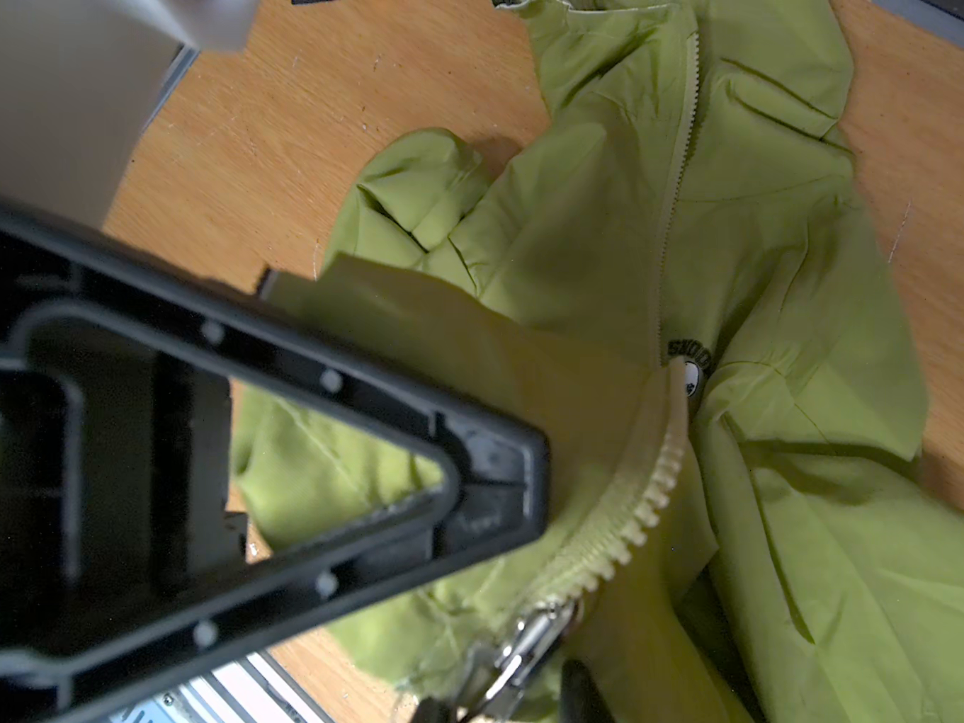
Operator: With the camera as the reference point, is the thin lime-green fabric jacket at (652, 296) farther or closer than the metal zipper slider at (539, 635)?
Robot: Farther.
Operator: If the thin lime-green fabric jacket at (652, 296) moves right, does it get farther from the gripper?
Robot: Yes.
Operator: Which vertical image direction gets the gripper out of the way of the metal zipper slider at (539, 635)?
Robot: Down.
